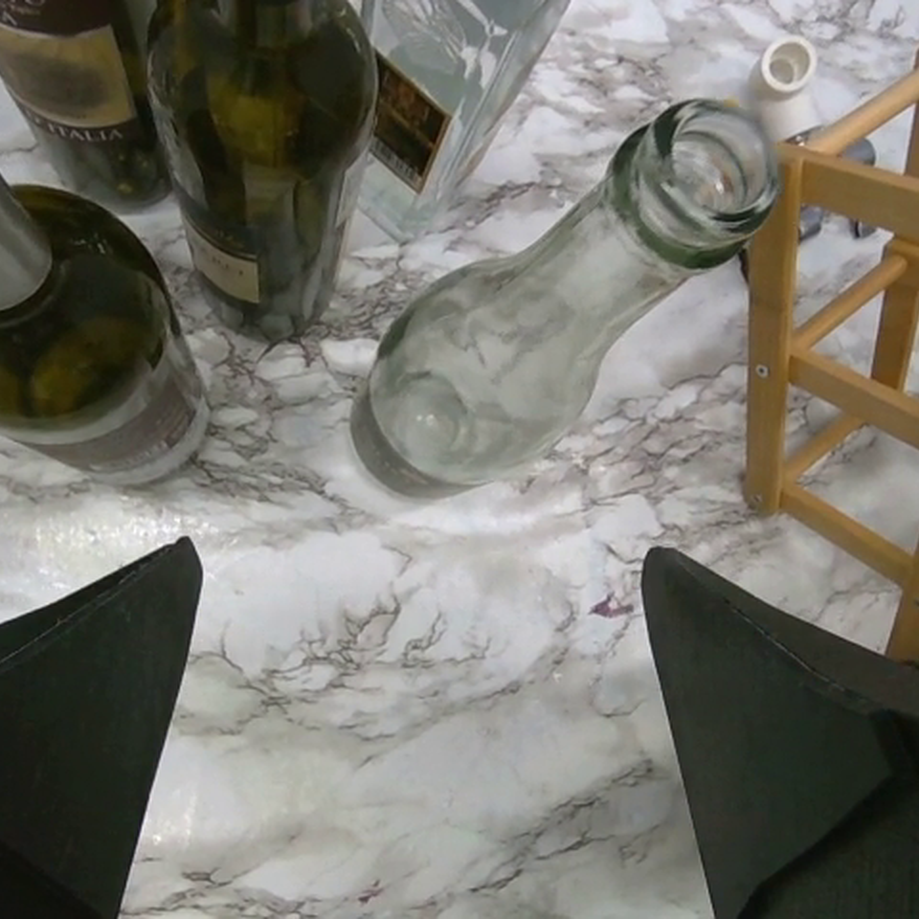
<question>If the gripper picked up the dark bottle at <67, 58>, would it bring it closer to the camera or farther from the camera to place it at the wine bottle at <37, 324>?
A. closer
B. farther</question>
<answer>A. closer</answer>
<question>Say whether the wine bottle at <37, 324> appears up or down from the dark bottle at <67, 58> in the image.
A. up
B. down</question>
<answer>B. down</answer>
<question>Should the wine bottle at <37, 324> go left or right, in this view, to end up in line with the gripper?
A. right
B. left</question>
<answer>A. right</answer>
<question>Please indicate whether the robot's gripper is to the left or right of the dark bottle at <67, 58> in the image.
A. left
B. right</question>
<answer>B. right</answer>
